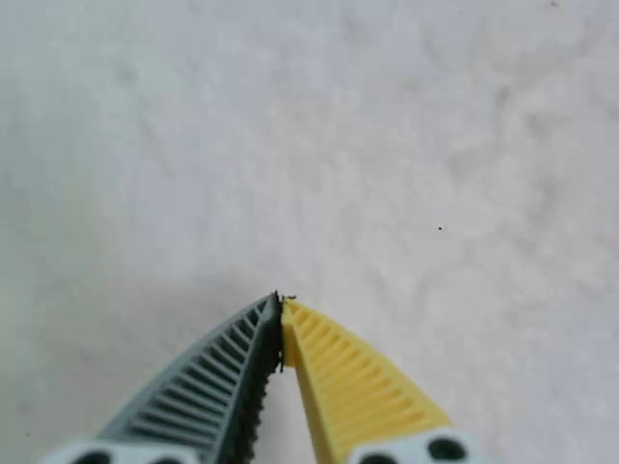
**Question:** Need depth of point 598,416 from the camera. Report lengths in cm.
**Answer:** 12.9

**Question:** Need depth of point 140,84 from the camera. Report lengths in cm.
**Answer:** 16.1

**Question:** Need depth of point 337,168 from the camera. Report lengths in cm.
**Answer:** 15.0

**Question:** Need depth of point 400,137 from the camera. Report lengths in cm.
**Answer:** 15.0

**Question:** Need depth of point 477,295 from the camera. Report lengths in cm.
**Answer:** 13.8

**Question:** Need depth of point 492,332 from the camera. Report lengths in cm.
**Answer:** 13.6

